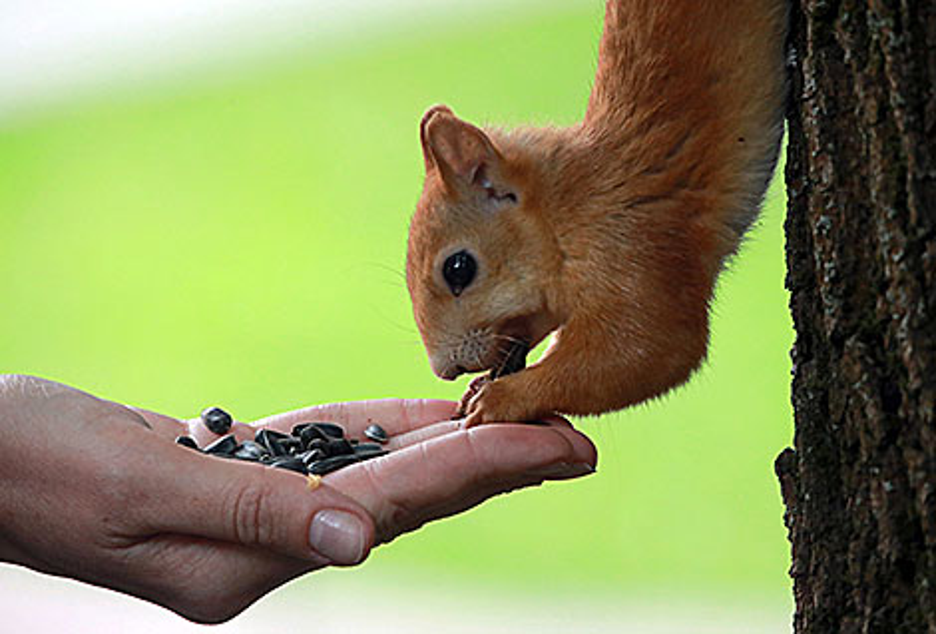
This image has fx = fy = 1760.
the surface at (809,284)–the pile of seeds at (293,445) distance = 16.0 cm
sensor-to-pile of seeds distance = 49.5 cm
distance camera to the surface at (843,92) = 39.9 cm
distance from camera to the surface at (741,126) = 45.7 cm
